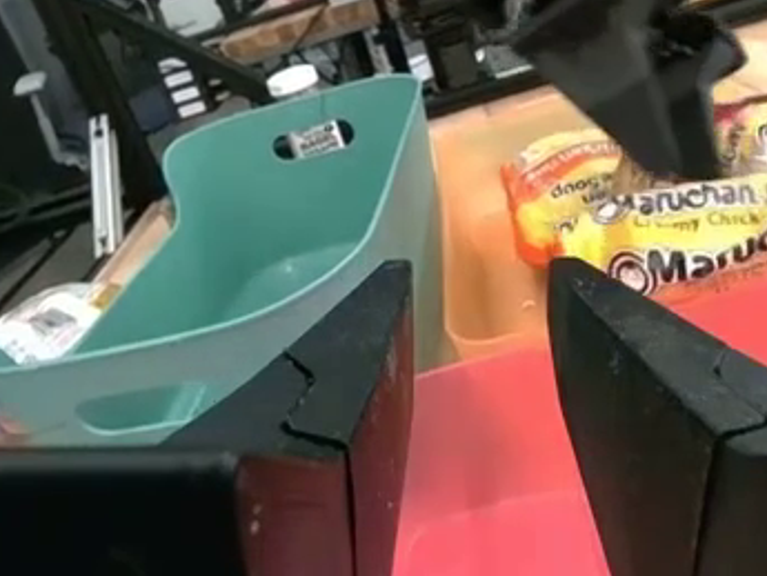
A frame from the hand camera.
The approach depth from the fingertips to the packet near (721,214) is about 15.4 centimetres.
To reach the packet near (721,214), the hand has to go right.
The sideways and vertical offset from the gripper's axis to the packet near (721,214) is 10.0 centimetres right and 5.1 centimetres down.
